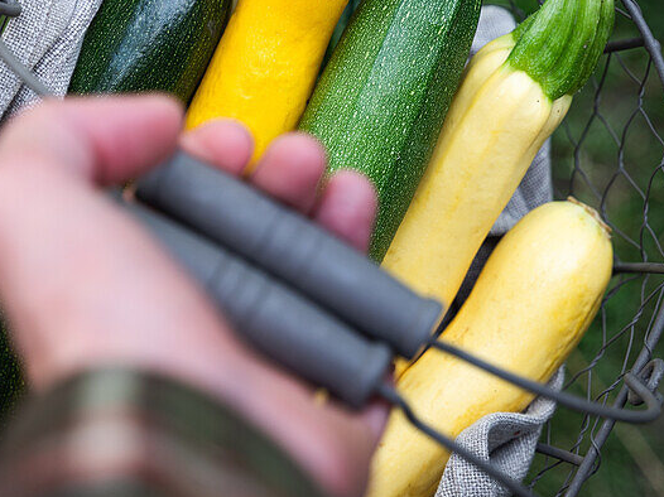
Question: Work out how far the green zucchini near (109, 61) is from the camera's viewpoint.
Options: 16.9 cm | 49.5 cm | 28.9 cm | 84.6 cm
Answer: 49.5 cm

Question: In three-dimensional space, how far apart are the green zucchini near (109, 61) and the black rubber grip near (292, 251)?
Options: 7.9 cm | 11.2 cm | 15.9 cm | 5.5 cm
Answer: 15.9 cm

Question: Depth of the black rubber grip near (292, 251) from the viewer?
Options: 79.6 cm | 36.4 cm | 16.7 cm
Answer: 36.4 cm

